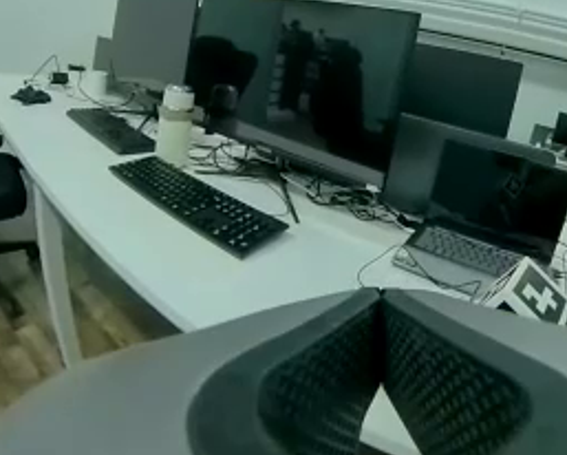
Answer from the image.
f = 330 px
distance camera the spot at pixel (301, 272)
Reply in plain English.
The spot at pixel (301, 272) is at a depth of 0.552m.
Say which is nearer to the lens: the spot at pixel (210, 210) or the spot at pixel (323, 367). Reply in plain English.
For the spot at pixel (210, 210) versus the spot at pixel (323, 367), closer to the camera is the spot at pixel (323, 367).
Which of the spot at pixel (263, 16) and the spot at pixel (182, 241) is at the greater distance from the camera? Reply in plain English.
Checking the spot at pixel (263, 16) against the spot at pixel (182, 241), the farther from the camera turns out to be the spot at pixel (263, 16).
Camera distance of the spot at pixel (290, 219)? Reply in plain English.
In this image, the depth of the spot at pixel (290, 219) is roughly 0.708m.
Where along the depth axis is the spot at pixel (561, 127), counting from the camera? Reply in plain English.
Looking through the camera, the spot at pixel (561, 127) is about 2.295m away.
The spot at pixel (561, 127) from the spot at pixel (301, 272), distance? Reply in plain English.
The distance of the spot at pixel (561, 127) from the spot at pixel (301, 272) is about 3.204m.
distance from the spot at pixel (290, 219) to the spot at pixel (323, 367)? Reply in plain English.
The distance of the spot at pixel (290, 219) from the spot at pixel (323, 367) is about 0.624m.
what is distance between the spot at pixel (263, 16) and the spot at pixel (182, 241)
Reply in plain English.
The estimated distance from the spot at pixel (182, 241) to the spot at pixel (263, 16) is 0.518m.
